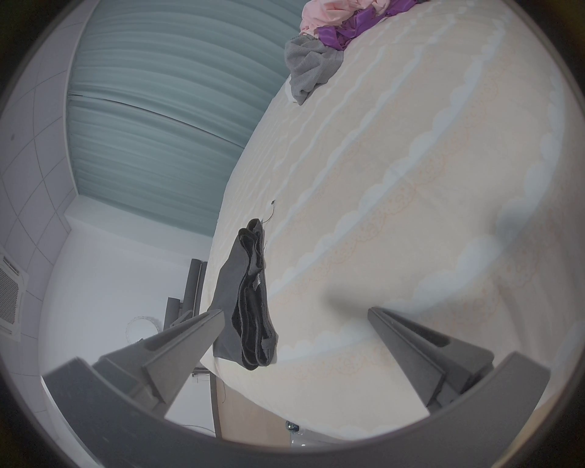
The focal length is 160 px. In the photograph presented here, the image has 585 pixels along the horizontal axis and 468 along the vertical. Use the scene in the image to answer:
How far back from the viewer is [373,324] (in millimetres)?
80

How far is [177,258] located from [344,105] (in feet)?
8.829

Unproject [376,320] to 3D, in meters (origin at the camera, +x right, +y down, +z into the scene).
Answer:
(0.048, 0.049, 0.077)

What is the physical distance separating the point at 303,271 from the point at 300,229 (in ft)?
0.157

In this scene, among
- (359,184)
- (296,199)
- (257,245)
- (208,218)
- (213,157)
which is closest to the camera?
(359,184)

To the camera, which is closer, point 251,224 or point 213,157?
point 251,224

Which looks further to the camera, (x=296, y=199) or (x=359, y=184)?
(x=296, y=199)

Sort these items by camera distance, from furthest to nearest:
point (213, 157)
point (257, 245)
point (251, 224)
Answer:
point (213, 157) → point (251, 224) → point (257, 245)

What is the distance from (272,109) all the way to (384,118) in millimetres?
839

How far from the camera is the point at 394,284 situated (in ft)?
0.267

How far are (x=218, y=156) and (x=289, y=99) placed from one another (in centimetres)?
143.9

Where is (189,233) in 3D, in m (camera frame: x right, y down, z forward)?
(-1.651, -0.012, 2.269)

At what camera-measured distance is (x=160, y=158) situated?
1323 mm

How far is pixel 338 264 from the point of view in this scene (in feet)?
0.401

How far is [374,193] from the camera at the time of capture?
0.110 meters

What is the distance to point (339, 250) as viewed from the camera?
124 millimetres

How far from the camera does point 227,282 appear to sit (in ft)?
0.871

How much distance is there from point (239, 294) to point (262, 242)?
9.3cm

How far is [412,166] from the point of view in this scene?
87mm

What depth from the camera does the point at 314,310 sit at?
0.127m

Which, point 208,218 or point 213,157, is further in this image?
point 208,218

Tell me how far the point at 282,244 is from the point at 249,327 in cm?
11.4

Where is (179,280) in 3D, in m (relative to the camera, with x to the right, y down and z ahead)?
(-1.736, 0.710, 2.064)
